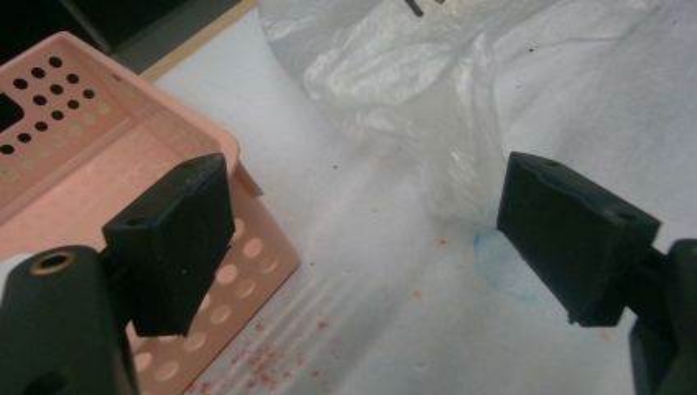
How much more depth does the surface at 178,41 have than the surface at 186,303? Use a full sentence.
The offset in depth of the surface at 178,41 relative to the surface at 186,303 is 147.3 cm.
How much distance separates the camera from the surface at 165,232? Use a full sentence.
The surface at 165,232 appears at a camera distance of 6.9 cm.
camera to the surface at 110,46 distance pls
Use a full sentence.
The picture puts the surface at 110,46 at a depth of 136.3 cm.
